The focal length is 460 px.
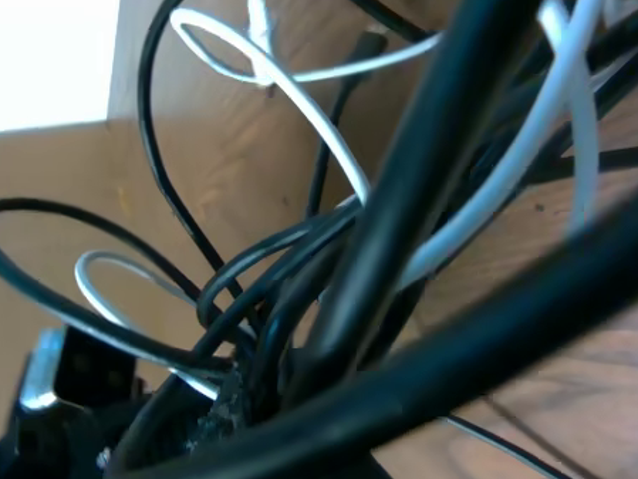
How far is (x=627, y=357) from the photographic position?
157 millimetres

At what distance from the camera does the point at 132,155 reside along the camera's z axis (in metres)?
0.729

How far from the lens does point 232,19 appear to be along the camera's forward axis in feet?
1.099

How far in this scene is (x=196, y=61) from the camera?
0.411 metres

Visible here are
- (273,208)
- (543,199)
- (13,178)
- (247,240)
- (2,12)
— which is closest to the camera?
(543,199)

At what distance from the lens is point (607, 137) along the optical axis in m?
0.149

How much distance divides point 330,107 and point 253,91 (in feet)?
0.314

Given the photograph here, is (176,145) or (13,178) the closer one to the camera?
(176,145)

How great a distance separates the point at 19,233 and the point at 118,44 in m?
0.395

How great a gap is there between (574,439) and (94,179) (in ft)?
2.941

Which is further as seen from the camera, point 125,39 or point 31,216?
point 31,216

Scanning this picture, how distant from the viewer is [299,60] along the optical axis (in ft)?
0.901

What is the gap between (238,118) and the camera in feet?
1.189

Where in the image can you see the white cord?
(280, 83)

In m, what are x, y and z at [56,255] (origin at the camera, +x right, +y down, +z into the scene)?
(-0.490, 0.029, 0.806)

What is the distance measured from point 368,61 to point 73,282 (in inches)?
30.56

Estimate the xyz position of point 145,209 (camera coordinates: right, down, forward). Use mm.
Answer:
(-282, -49, 723)

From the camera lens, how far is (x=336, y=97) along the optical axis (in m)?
0.251
